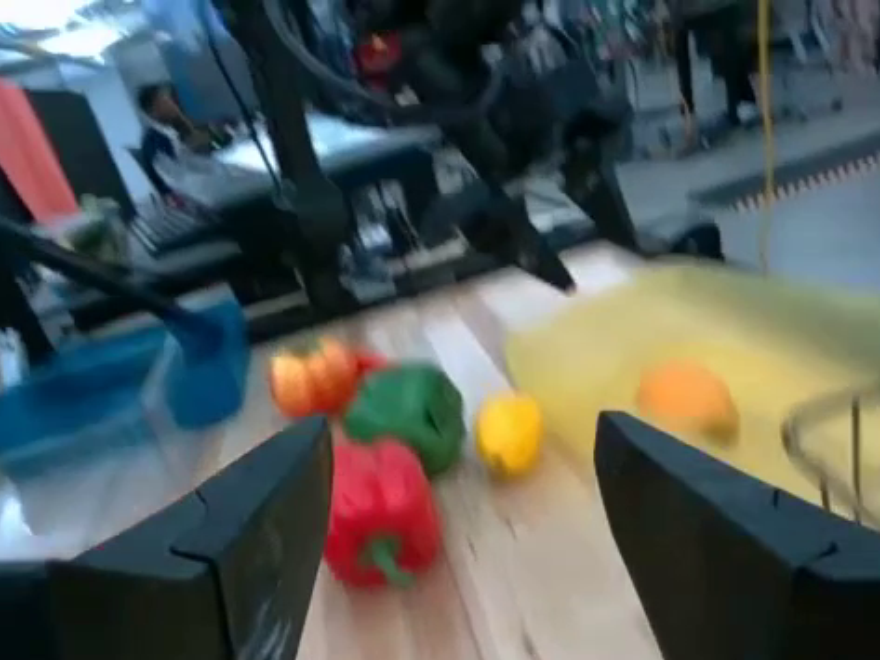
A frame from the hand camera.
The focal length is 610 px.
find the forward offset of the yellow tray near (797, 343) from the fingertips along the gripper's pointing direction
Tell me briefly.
The yellow tray near (797, 343): 0.316 m.
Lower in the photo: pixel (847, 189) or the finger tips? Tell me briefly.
In the photo, the finger tips appear lower than pixel (847, 189).
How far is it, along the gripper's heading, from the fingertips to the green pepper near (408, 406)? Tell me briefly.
Around 0.270 m to go.
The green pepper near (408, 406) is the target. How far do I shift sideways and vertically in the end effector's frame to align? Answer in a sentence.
To center the green pepper near (408, 406) on the tool axis, the gripper moves 0.013 m to the left and 0.129 m down.
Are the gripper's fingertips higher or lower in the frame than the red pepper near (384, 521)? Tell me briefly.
The gripper's fingertips are higher in the frame.
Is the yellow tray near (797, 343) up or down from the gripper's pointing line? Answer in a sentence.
In the gripper frame, pointing straight at the yellow tray near (797, 343) requires the gripper to move down.
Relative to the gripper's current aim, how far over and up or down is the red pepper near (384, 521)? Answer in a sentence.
0.026 m to the left and 0.150 m down should do it.
